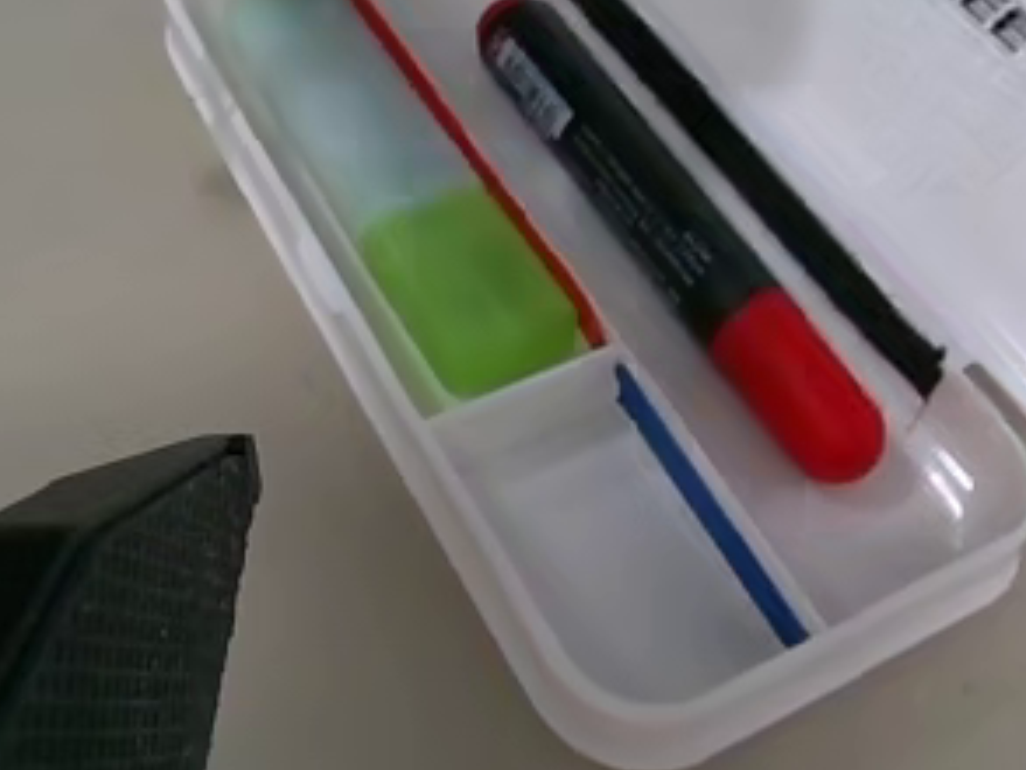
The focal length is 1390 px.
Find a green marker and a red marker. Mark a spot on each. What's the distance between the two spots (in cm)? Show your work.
Green marker: at (470, 292), depth ≈ 24.2 cm
Red marker: at (719, 285), depth ≈ 24.7 cm
Difference in the image plane ≈ 4.4 cm
Depth difference = 24.7 − 24.2 = 0.5 cm
Straight-line distance = √(difference in the image plane² + depth difference²) = √(4.4² + 0.5²) = 4.4 cm
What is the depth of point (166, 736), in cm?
8.4
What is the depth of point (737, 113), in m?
0.292
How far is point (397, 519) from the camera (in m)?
0.236
